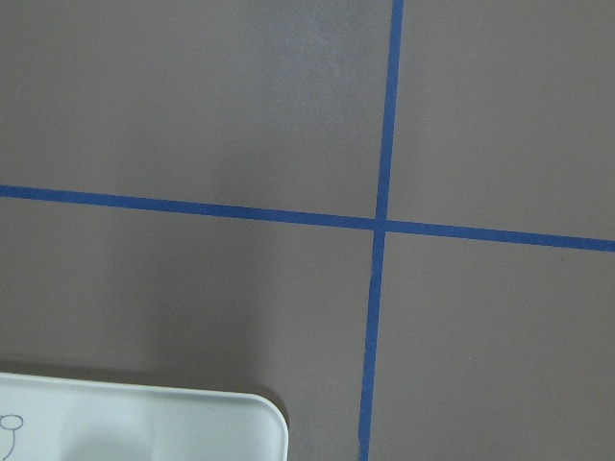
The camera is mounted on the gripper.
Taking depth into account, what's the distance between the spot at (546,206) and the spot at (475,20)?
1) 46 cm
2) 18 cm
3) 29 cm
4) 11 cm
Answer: 2
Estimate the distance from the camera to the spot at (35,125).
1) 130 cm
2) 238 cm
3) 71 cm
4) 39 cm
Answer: 4
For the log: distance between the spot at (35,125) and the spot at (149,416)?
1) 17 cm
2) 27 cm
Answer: 2
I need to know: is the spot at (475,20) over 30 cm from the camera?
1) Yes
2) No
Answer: 1
